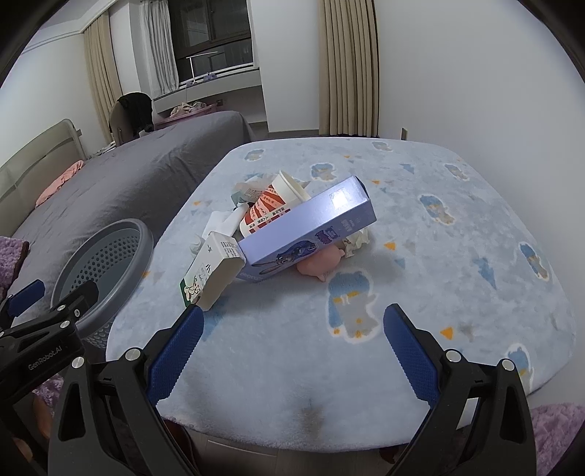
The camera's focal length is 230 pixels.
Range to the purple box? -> 18 centimeters.
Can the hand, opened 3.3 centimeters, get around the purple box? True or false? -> False.
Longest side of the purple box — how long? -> 13 centimeters.
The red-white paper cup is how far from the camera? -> 23 centimeters.
